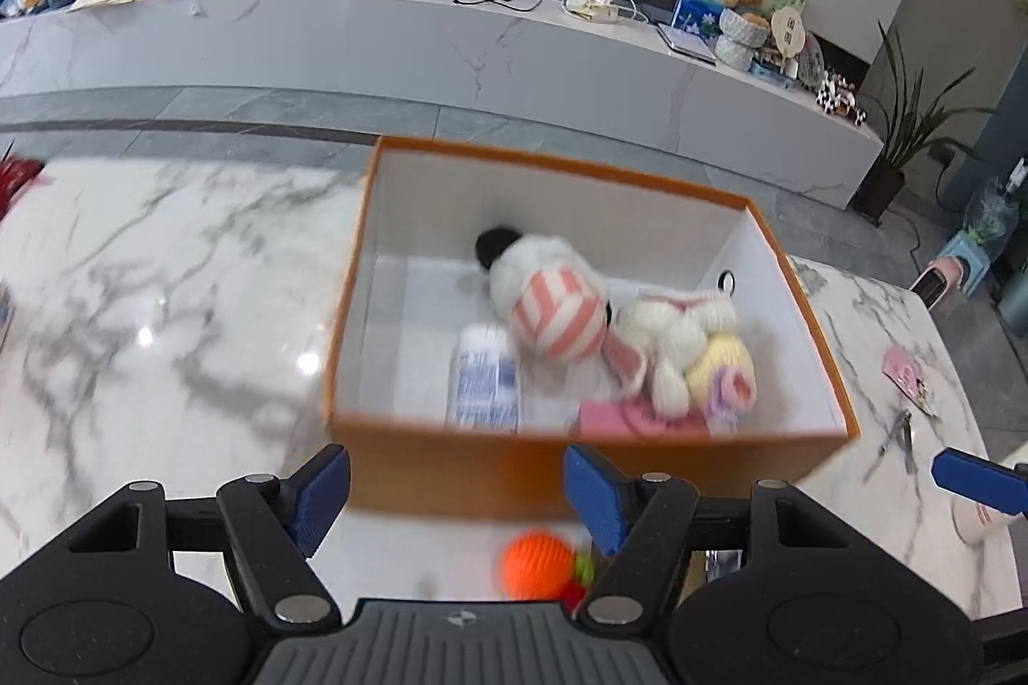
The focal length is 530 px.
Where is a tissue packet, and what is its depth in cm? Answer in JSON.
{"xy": [485, 380], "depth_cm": 33.8}
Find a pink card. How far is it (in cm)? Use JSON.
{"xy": [907, 376], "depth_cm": 44.0}
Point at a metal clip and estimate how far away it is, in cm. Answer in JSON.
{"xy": [900, 433], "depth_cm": 39.1}
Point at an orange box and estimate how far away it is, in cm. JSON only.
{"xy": [349, 294], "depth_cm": 25.7}
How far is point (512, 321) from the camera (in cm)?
35.4
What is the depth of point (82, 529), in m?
0.070
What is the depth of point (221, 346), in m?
0.353
